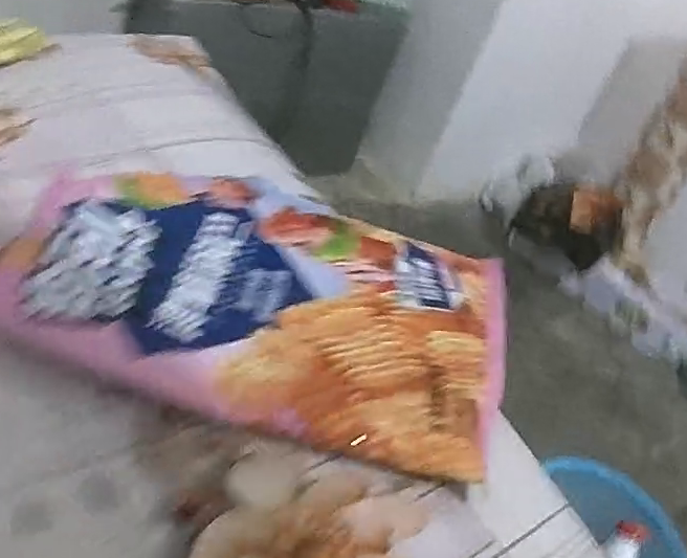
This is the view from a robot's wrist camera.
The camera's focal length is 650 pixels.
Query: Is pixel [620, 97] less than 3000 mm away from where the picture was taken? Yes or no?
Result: yes
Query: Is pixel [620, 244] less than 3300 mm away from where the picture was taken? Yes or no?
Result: yes
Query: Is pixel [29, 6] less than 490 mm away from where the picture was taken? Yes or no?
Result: no
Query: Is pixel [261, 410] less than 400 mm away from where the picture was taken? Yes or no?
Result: yes
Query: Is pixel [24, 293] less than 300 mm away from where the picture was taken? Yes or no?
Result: yes
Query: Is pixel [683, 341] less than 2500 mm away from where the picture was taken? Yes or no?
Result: yes
